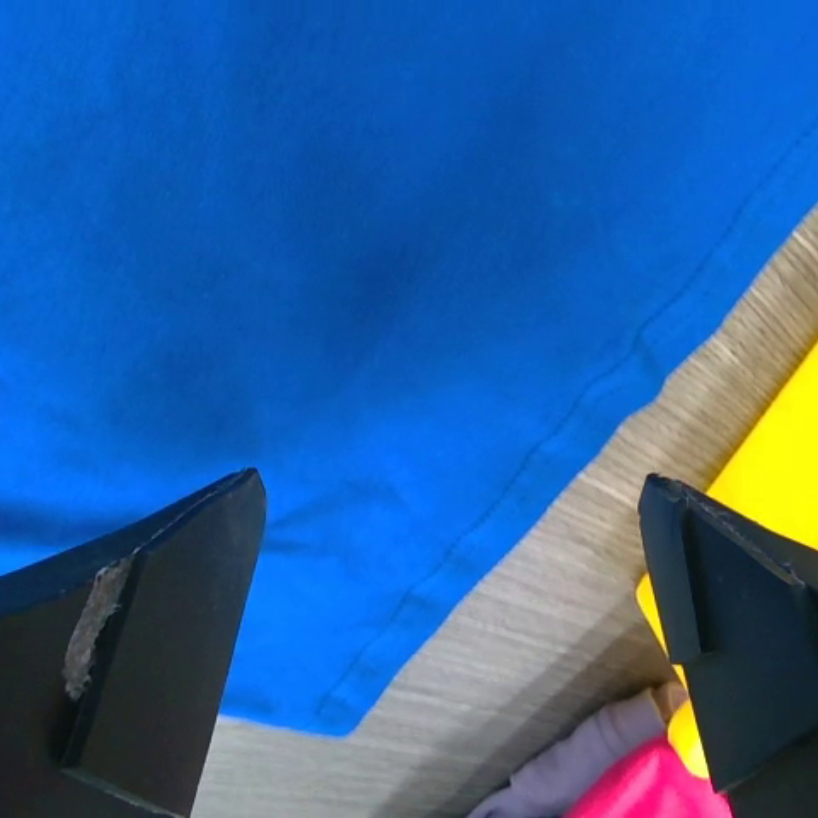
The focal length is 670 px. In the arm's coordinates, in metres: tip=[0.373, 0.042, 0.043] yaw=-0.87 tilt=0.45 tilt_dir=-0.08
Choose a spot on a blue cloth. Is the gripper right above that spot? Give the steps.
Blue cloth: pixel (379, 254)
Spot straight below the gripper: (420, 422)
Error right in the image ≈ -0.008 m
Error up in the image ≈ 0.046 m
Image right, in the arm's axes = (cos(yaw), sin(yaw)) = (cos(-0.87), sin(-0.87)) = (0.645, -0.764)
Image up, in the arm's axes = (-sin(yaw), cos(yaw)) = (0.764, 0.645)
Move = error right × image right + error up × image up = -0.008 × (0.645, -0.764) + 0.046 × (0.764, 0.645) = (0.030, 0.036) m
New position = tip + move = (0.373, 0.042) + (0.030, 0.036) = (0.403, 0.078) m
Distance to move = √(0.030² + 0.036²) = 0.047 m
Lined up (within 0.02 m)? 0.047 ≥ 0.02, so no
